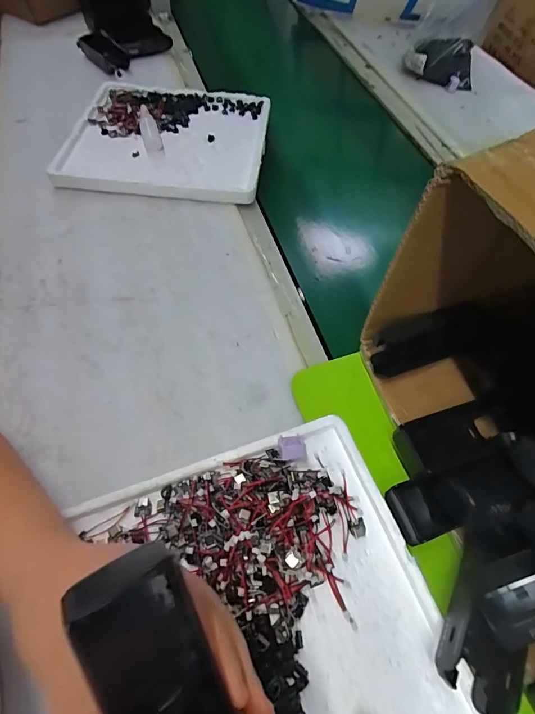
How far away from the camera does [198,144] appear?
1.970 ft

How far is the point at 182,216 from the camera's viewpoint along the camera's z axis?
542mm

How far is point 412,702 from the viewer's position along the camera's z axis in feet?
0.871

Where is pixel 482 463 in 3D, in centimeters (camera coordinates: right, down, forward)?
(17.1, 8.5, 32.6)

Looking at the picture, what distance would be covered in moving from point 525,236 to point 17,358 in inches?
17.03

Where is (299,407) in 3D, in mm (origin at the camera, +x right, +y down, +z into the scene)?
(30, 48, 388)

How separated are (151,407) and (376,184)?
1287 millimetres

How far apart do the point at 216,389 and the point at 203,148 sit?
0.388 m

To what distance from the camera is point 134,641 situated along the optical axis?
180 mm

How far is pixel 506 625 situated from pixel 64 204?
0.621 metres

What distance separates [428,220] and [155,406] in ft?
0.918

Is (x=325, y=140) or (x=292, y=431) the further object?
(x=325, y=140)

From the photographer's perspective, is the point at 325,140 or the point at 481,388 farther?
the point at 325,140

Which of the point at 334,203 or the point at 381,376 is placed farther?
the point at 334,203

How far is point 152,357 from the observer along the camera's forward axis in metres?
0.426

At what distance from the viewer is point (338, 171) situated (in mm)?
1374

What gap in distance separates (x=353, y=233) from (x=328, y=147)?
42.8 cm

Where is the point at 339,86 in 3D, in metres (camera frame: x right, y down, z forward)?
(0.183, -0.686, 1.043)

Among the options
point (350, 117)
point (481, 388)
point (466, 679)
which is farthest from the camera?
point (350, 117)

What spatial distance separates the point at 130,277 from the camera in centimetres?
46.8

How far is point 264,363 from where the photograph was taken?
417 millimetres

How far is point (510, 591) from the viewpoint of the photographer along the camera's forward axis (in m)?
0.291

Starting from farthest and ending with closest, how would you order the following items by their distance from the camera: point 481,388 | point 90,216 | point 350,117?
point 350,117, point 90,216, point 481,388
